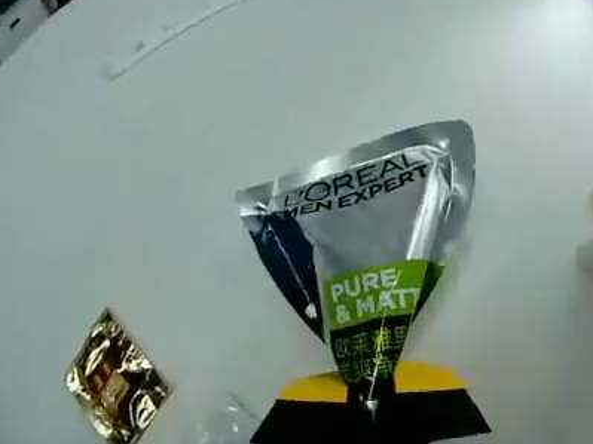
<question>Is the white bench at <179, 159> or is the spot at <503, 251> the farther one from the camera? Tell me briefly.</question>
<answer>the white bench at <179, 159></answer>
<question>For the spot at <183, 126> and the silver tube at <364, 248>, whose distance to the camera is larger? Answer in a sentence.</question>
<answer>The farther one is the spot at <183, 126>.</answer>
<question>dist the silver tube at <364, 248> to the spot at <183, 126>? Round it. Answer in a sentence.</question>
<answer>That's roughly 0.16 metres.</answer>
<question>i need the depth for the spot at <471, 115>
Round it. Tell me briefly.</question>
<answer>Close to 0.18 metres.</answer>
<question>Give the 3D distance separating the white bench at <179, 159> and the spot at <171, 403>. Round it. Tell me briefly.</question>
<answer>approx 0.14 metres</answer>
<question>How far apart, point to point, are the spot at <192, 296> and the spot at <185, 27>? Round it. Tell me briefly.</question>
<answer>Roughly 0.27 metres.</answer>
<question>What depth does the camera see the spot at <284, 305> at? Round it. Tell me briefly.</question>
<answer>Roughly 0.15 metres.</answer>
